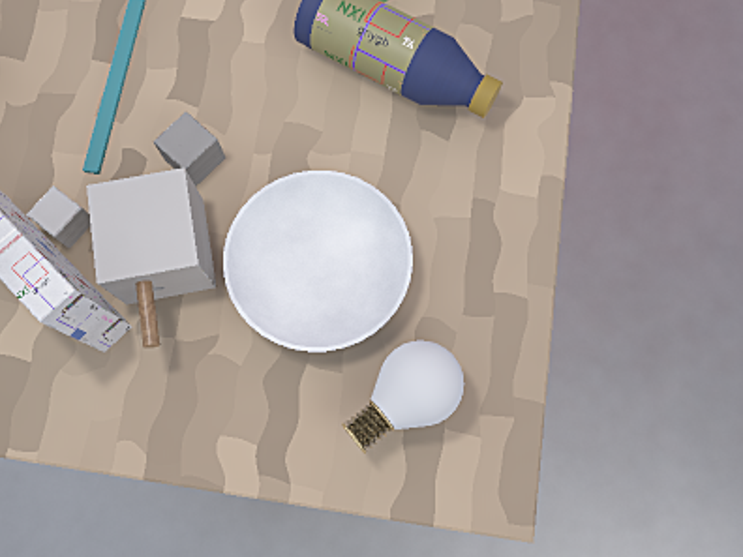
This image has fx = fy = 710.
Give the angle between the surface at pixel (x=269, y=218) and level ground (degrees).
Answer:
39
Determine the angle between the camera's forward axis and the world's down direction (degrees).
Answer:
16
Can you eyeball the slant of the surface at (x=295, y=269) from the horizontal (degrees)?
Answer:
0
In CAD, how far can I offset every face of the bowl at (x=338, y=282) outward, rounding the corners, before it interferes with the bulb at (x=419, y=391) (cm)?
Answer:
1.8
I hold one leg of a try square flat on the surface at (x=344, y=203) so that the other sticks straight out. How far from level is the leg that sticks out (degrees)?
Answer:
52
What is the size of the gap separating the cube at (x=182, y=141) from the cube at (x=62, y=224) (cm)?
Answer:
7.0
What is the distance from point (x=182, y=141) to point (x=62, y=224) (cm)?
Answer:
10.5
